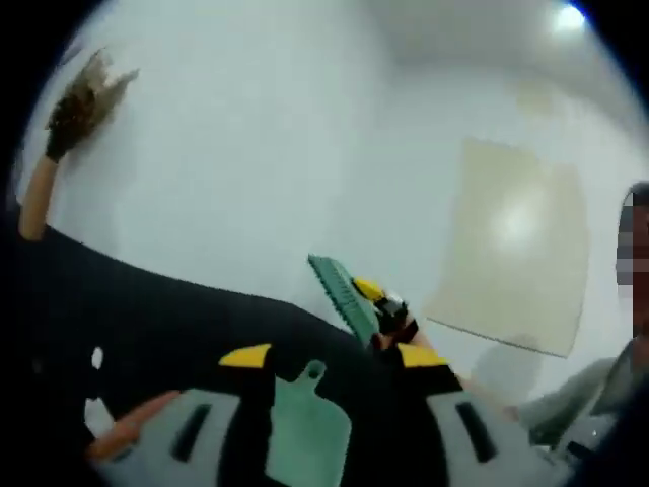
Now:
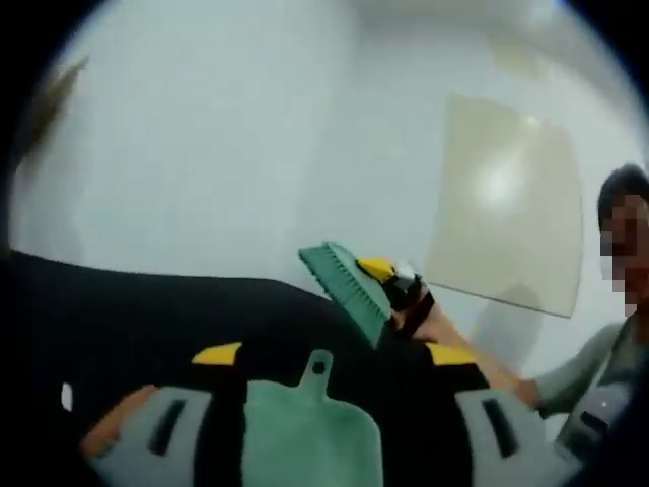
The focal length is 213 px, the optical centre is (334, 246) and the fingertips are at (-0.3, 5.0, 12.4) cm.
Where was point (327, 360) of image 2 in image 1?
[321, 369]
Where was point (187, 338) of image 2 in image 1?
[206, 347]
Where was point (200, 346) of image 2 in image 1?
[226, 349]
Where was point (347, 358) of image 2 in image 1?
[337, 373]
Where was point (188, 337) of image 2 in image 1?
[206, 346]
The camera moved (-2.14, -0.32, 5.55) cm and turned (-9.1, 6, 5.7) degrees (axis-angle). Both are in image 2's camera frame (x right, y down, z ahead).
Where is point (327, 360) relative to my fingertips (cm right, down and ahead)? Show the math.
Same point in image 1: (321, 369)
Lens distortion: too large to triangulate
Depth by eye: about 25.8 cm
Right of the camera: about -0.9 cm
Down from the camera: about 15.4 cm
From the fingertips = (right, down, depth) - fingertips = (-0.9, 15.4, 25.8) - (-0.3, 5.0, 12.4) = (-0.6, 10.4, 13.4) cm
Would closing now pinch that exact spot? no
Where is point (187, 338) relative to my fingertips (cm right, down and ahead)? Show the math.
Same point in image 1: (206, 347)
Lens distortion: too large to triangulate
Depth by eye: about 22.0 cm
Right of the camera: about -20.2 cm
Down from the camera: about 12.6 cm
From the fingertips = (right, down, depth) - fingertips = (-20.2, 12.6, 22.0) - (-0.3, 5.0, 12.4) = (-19.9, 7.6, 9.6) cm
Would closing now pinch that exact spot? no
